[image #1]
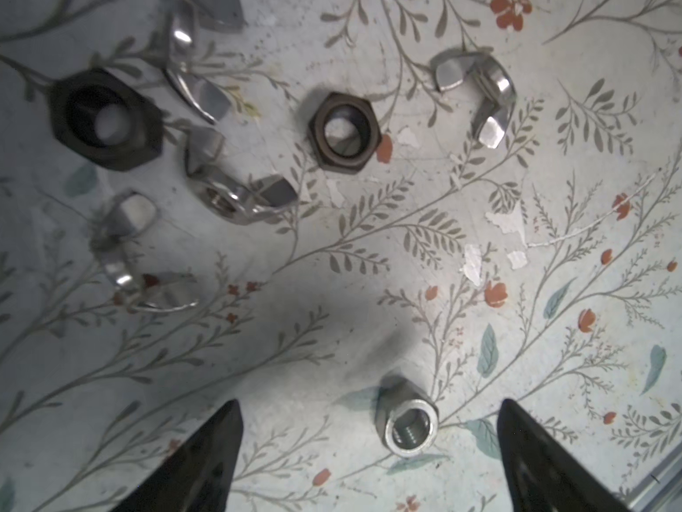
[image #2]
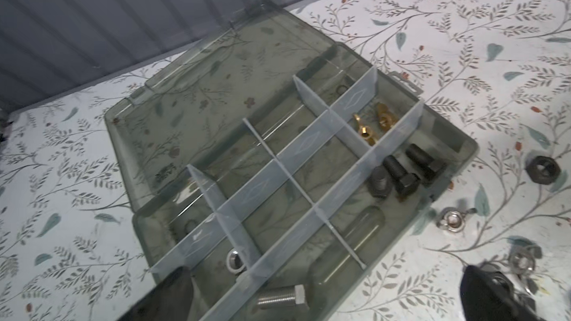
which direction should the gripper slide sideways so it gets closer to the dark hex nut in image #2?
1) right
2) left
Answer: 1)
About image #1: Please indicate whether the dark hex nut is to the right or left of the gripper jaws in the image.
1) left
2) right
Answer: 1)
